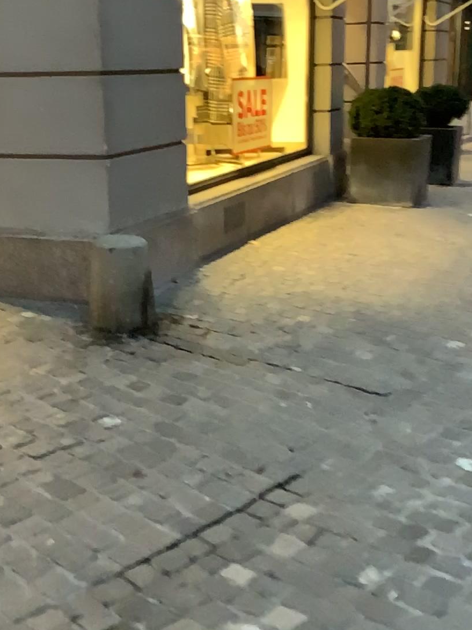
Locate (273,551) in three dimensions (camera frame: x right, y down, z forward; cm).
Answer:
(10, 64, 252)

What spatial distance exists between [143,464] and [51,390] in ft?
2.50

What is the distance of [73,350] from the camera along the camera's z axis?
411 centimetres

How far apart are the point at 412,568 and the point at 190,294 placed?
108 inches

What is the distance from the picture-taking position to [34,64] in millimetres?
4517

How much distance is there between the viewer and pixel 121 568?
2.44 meters

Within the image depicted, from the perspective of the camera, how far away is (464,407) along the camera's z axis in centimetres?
352

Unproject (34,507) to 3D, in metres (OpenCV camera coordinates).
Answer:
(-0.60, 0.57, 2.74)

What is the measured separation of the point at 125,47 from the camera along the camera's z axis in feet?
15.2

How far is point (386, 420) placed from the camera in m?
3.42

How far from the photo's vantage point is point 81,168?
464 centimetres

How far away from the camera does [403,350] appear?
417 cm

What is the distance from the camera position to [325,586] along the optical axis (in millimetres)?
2336

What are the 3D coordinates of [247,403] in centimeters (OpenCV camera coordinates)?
(4, 34, 358)
